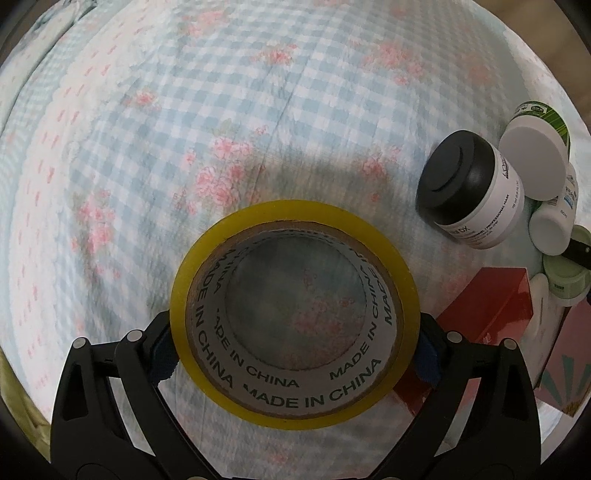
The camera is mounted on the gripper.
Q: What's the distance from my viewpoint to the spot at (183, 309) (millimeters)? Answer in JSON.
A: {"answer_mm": 75}
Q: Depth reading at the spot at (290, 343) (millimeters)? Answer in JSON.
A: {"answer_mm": 105}
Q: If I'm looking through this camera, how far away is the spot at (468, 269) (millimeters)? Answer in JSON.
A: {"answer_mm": 106}
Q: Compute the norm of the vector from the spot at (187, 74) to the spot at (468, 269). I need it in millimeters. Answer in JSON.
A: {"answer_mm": 215}
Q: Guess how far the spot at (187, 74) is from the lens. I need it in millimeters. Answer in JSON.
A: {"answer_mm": 112}
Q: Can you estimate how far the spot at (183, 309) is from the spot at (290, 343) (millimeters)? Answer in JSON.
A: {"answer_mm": 57}
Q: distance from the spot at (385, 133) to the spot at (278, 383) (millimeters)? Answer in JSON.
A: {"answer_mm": 137}
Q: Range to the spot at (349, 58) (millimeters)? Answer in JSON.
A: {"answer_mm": 109}
